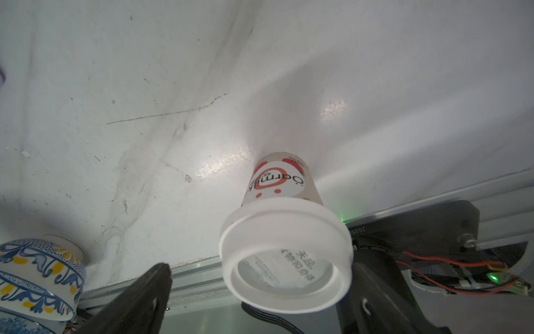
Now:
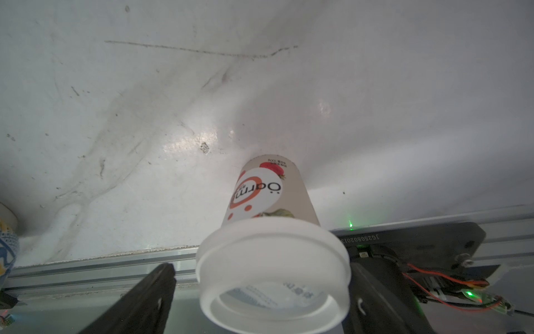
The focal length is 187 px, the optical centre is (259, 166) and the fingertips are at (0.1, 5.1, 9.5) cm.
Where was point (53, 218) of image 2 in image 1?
[104, 248]
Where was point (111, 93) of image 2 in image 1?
[118, 155]
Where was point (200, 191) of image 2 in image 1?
[196, 211]
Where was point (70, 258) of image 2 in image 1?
[122, 279]
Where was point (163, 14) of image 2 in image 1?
[134, 98]
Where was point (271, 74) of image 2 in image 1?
[215, 116]
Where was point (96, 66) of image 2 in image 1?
[105, 140]
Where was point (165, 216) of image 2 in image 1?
[177, 236]
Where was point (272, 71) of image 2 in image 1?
[215, 114]
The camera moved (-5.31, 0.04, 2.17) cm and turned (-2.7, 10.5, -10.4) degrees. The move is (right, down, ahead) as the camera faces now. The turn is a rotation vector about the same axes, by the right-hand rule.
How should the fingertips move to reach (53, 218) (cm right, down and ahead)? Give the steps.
In image 1: (104, 248)
Lens distortion: small
With the camera's turn undone = (104, 248) rotated by (2.7, -10.5, 10.4) degrees = (24, 215)
Shift in x = 24 - 53 = -29 px
Pixels from centre = 24 - 259 = -235 px
Depth = (focal length * move right - pixels from centre * move ahead) / shift = (187 * (-5.31) - (-235) * 2.17) / (-29) = (-992.97 - (-509.95)) / (-29) = -483.02 / (-29) = 16.7 cm
Right of the camera ≈ -18.4 cm
Down from the camera ≈ 4.3 cm
From the fingertips = (right, down, depth) - fingertips = (-18.4, 4.3, 16.7) - (0.1, 5.1, 9.5) = (-18.5, -0.8, 7.2) cm
Would the fingertips close on that exact spot? no
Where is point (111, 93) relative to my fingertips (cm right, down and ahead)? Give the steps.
In image 1: (118, 155)
Lens distortion: small
With the camera's turn undone = (118, 155) rotated by (2.7, -10.5, 10.4) degrees = (60, 110)
Shift in x = 60 - 111 = -51 px
Pixels from centre = 60 - 259 = -199 px
Depth = (focal length * move right - pixels from centre * move ahead) / shift = (187 * (-5.31) - (-199) * 2.17) / (-51) = (-992.97 - (-431.83)) / (-51) = -561.14 / (-51) = 11.0 cm
Right of the camera ≈ -8.7 cm
Down from the camera ≈ -4.0 cm
From the fingertips = (right, down, depth) - fingertips = (-8.7, -4.0, 11.0) - (0.1, 5.1, 9.5) = (-8.8, -9.1, 1.5) cm
Would the fingertips close on that exact spot? no
